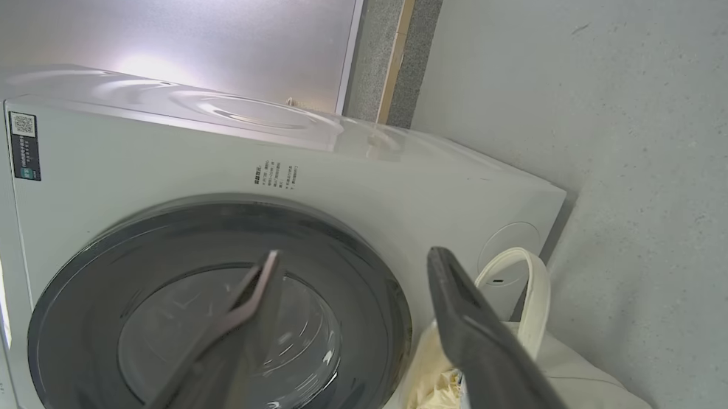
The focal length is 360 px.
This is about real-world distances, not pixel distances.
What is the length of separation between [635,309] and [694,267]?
9.2 centimetres

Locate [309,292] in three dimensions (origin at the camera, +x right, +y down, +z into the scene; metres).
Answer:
(-0.076, 0.121, 0.490)

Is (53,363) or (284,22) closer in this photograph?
(53,363)

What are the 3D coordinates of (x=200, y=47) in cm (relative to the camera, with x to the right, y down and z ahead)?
(-57.7, -55.1, 125.3)

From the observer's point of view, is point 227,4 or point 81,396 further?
point 227,4

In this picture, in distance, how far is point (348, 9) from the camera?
4.412ft

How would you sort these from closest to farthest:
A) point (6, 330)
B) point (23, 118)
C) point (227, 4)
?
point (23, 118) < point (6, 330) < point (227, 4)

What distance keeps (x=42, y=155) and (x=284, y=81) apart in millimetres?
1098

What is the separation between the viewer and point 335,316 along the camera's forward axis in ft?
1.671

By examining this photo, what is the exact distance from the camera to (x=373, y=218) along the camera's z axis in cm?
46.3

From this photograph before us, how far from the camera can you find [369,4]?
1.350m

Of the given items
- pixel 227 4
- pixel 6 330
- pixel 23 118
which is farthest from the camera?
pixel 227 4

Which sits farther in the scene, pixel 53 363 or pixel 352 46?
pixel 352 46

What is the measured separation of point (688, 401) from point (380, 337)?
362mm

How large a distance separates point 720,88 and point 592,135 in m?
0.182

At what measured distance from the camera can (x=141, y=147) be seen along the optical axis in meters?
0.377

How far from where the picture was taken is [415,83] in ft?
3.905

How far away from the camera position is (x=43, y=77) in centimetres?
49.1

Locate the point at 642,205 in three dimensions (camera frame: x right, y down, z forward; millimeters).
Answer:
(382, 1, 498)

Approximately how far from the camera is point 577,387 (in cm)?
41.1

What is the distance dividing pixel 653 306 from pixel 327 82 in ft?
4.075

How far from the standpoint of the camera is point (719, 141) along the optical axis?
1.390 feet

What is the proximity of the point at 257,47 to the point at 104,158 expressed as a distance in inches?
42.44
